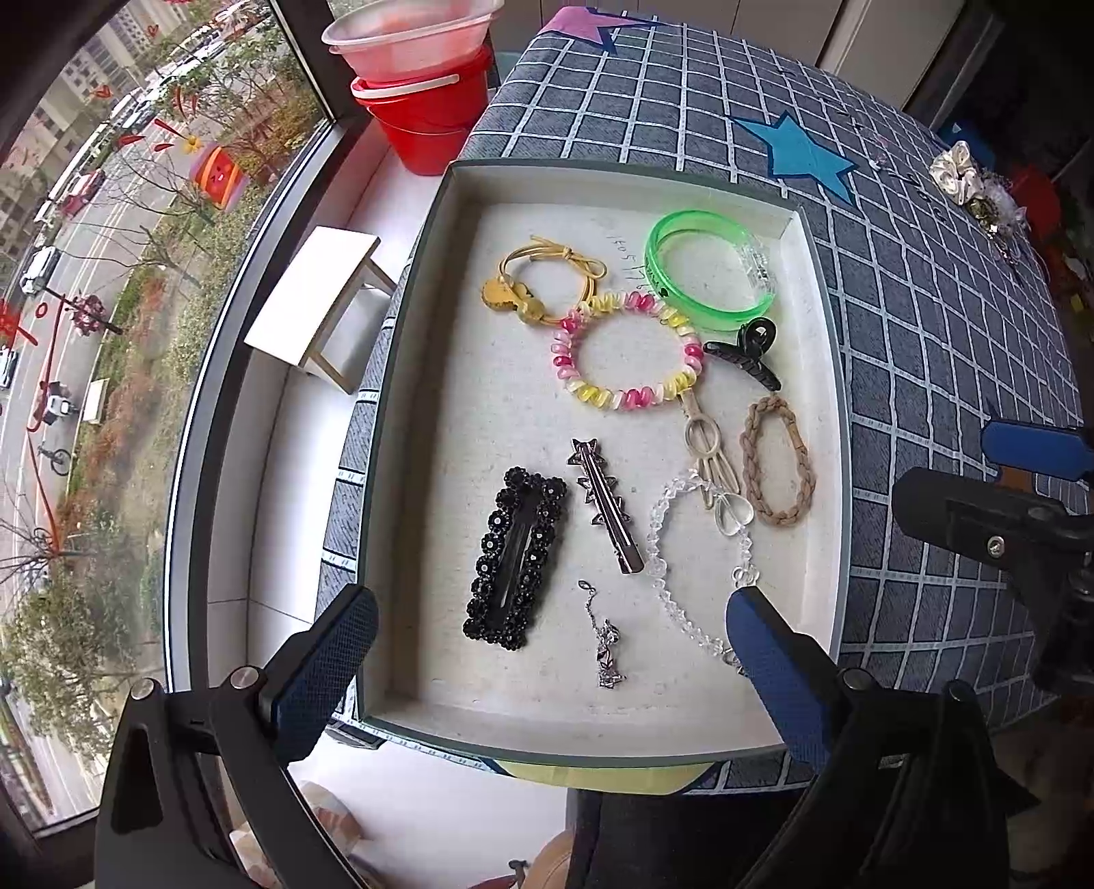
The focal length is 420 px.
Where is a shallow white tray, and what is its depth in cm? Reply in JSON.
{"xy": [472, 399], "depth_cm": 20.2}
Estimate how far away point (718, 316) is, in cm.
19.2
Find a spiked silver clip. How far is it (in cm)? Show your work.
Pixel: (598, 485)
Edge pixels: (579, 441), (634, 573)
Size in the image = sqrt((634 - 579)**2 + (573 - 441)**2) = 143 px
Real size ~ 6.5 cm
Distance = focal length * real size / size in the image = 420 * 6.5 / 143 = 19.1 cm
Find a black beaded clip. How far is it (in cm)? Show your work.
Pixel: (518, 538)
Edge pixels: (490, 641), (536, 473)
Size in the image = sqrt((536 - 490)**2 + (641 - 473)**2) = 174 px
Real size ~ 8.0 cm
Distance = focal length * real size / size in the image = 420 * 8.0 / 174 = 19.3 cm
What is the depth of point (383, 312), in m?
0.844
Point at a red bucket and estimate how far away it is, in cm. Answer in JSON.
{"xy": [427, 118], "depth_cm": 69.0}
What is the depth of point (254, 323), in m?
0.634
